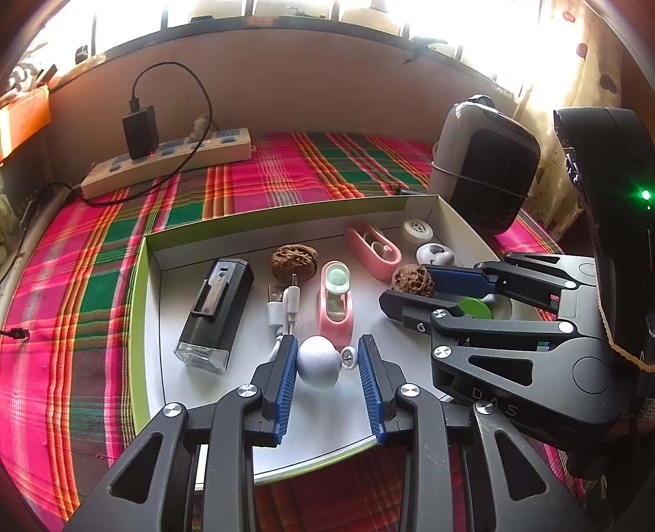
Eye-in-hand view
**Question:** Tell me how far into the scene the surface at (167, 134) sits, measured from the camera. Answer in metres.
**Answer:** It's roughly 0.302 meters from the lens.

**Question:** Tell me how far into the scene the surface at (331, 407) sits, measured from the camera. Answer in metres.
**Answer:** It's roughly 0.118 meters from the lens.

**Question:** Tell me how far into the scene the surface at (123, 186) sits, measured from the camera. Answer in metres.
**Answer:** It's roughly 0.233 meters from the lens.

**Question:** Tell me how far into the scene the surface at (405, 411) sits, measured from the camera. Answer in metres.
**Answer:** It's roughly 0.072 meters from the lens.

